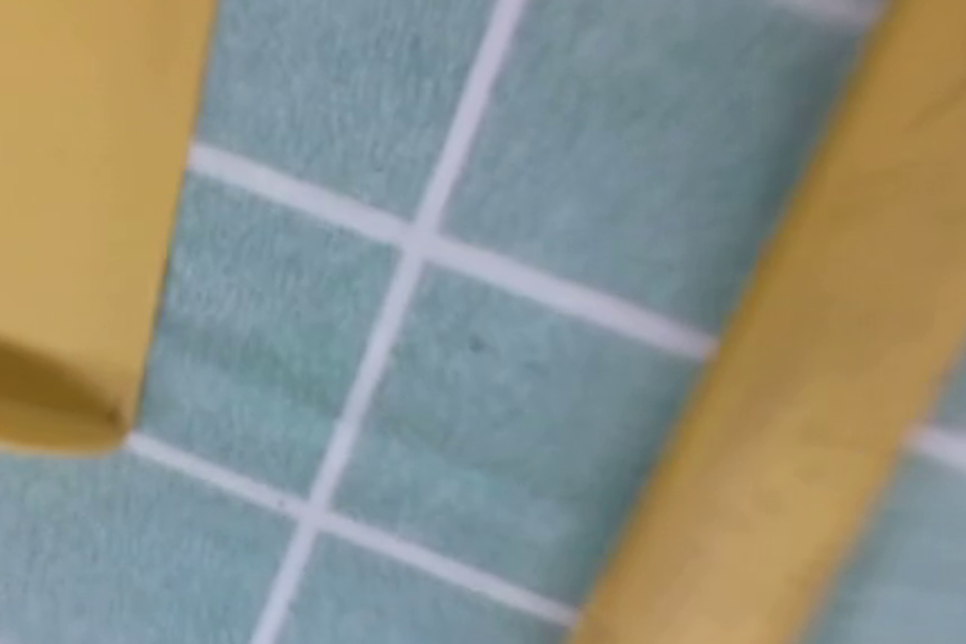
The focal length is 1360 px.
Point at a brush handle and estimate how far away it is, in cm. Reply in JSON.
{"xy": [795, 422], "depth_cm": 15.1}
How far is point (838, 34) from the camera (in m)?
0.15
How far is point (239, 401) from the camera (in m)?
0.18
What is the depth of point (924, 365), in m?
0.15
